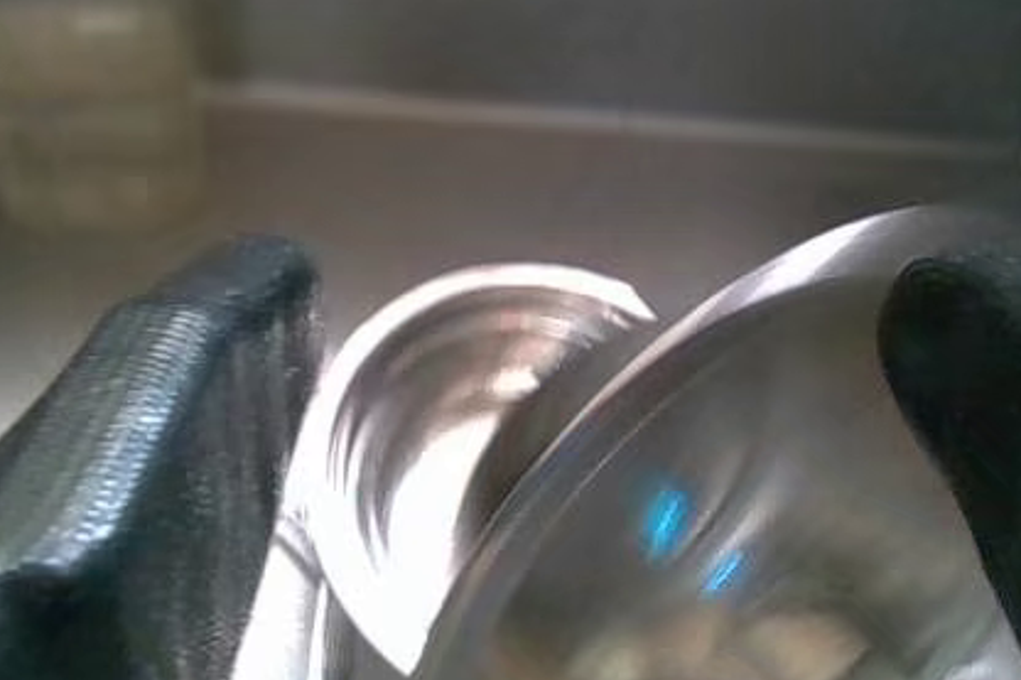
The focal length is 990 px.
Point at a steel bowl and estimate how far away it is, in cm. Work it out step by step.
Pixel: (445, 364)
Edges: (328, 580), (542, 265)
Apparent size = √((542 − 328)² + (580 − 265)²) = 381 px
Actual size ≈ 12.0 cm
Distance from the camera = focal length × actual size ÷ apparent size = 990 × 12.0 ÷ 381 = 31.2 cm
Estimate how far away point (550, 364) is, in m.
0.34
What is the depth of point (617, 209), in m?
0.41
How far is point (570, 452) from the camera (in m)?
0.12
